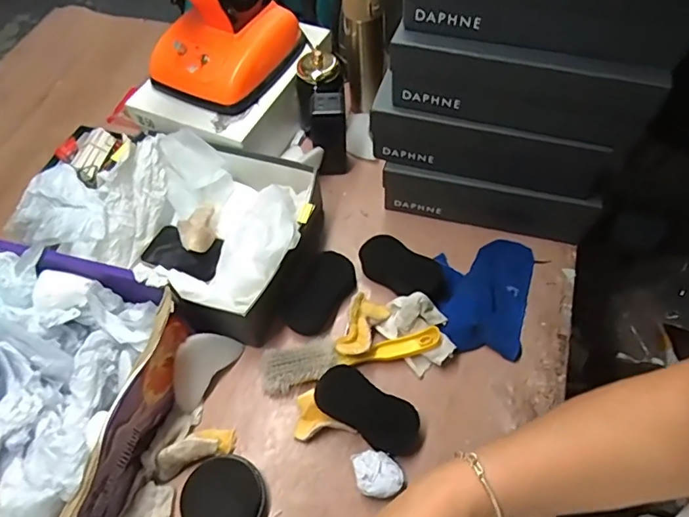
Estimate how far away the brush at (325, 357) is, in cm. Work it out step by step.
Opposite edges: (262, 377), (440, 331)
Physical size across the line of sight ≈ 24.1 cm
Size in the image = √((440 − 262)² + (377 − 331)²) = 184 px
Focal length ≈ 510 px
Distance from the camera = focal length × physical size / size in the image = 510 × 24.1 / 184 = 66.8 cm
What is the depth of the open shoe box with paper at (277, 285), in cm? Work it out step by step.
Opposite edges: (274, 157), (234, 340)
Physical size across the line of sight ≈ 26.4 cm
Size in the image = √((274 − 234)² + (340 − 157)²) = 187 px
Distance from the camera = focal length × physical size / size in the image = 510 × 26.4 / 187 = 72.0 cm
